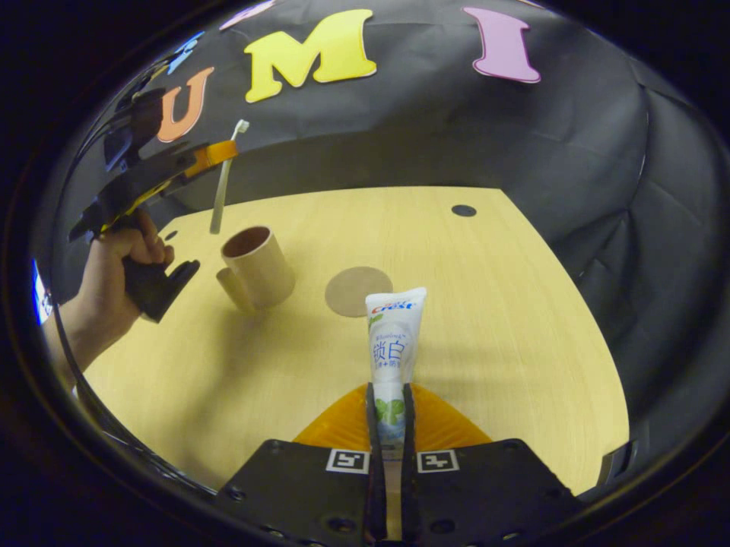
The z-distance from the camera to the spot at pixel 353,428 is 0.085 metres.
From the viewpoint of this photo, the spot at pixel 351,254 is 0.398 metres away.
The real-world distance between the spot at pixel 351,254 and the spot at pixel 515,166 is approximately 0.475 metres.
The direct distance between the spot at pixel 448,320 and the spot at pixel 561,191 works out to 0.545 metres.
